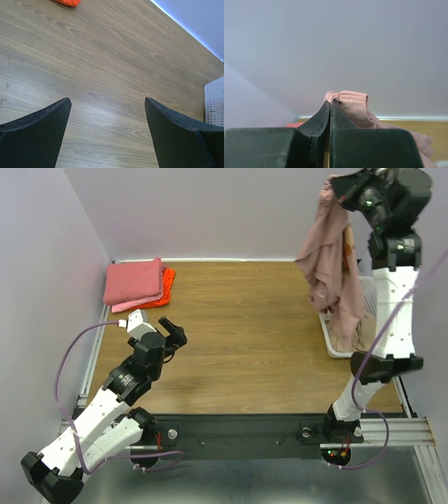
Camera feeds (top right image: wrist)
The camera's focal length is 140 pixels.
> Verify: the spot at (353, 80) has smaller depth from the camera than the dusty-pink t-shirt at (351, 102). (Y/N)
N.
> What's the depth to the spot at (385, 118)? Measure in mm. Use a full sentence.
From the lens, the spot at (385, 118) is about 711 mm away.
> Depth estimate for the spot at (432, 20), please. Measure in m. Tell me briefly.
The spot at (432, 20) is at a depth of 0.312 m.
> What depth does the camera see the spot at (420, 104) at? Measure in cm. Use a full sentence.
The camera is separated from the spot at (420, 104) by 55.5 cm.
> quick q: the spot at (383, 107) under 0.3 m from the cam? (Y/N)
N.
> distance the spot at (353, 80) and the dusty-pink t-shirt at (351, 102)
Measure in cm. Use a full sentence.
The direct distance between the spot at (353, 80) and the dusty-pink t-shirt at (351, 102) works out to 44.0 cm.
